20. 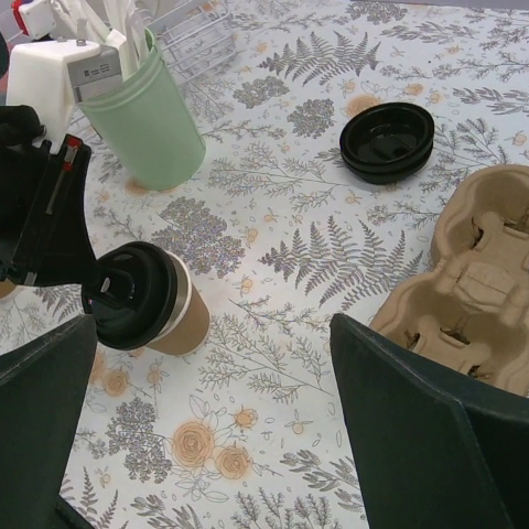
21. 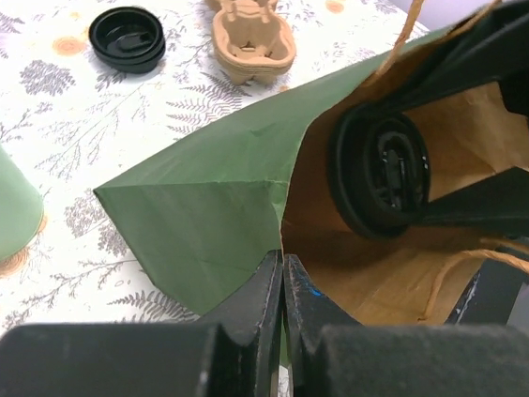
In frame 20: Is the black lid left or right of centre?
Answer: right
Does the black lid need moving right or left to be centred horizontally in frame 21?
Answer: right
